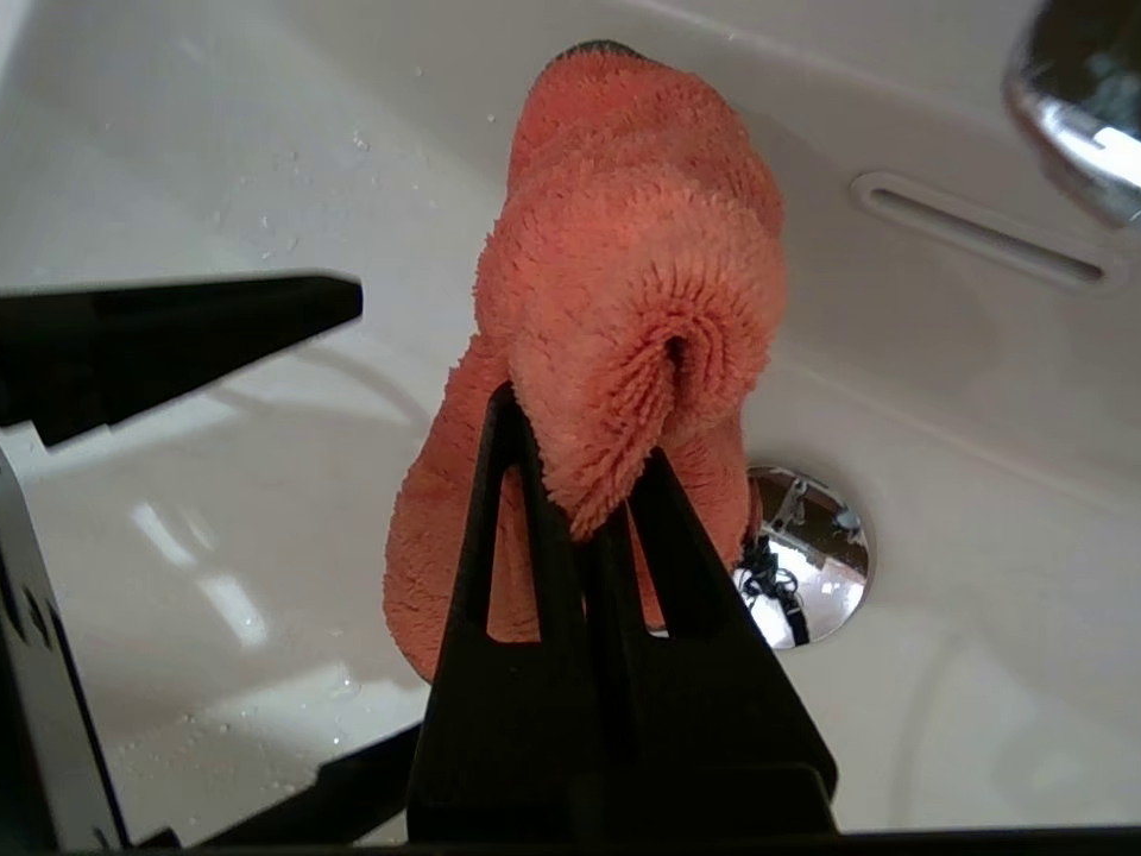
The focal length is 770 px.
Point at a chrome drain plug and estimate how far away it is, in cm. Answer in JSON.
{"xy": [808, 559], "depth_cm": 26.6}
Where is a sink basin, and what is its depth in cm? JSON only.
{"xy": [991, 667], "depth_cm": 24.8}
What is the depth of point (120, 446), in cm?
30.8
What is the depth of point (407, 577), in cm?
13.9
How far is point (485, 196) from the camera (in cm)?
27.7
